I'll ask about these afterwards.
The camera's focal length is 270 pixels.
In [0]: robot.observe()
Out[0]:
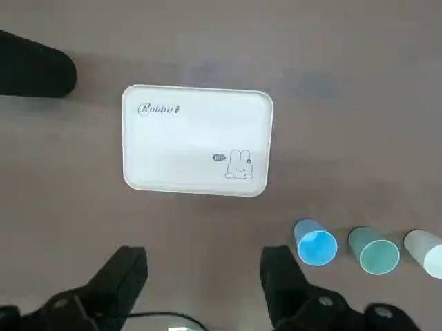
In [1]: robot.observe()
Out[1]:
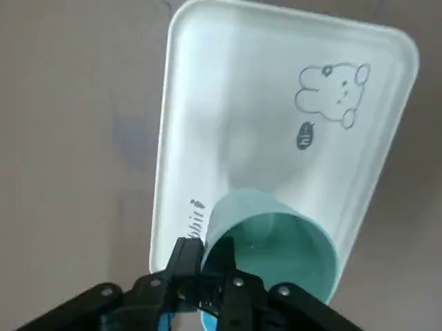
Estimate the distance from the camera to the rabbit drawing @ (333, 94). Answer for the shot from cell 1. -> 251 millimetres
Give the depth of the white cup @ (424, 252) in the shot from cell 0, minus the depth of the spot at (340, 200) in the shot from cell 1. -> 235 millimetres
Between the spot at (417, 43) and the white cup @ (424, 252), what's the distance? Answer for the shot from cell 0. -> 406 millimetres
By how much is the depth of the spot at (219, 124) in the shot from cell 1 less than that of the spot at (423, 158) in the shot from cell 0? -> 295 millimetres
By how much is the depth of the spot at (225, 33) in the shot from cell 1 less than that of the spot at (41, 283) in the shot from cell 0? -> 417 millimetres
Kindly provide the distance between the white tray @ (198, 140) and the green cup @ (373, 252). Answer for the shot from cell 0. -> 436 millimetres
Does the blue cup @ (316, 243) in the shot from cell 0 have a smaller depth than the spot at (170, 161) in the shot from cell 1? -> no
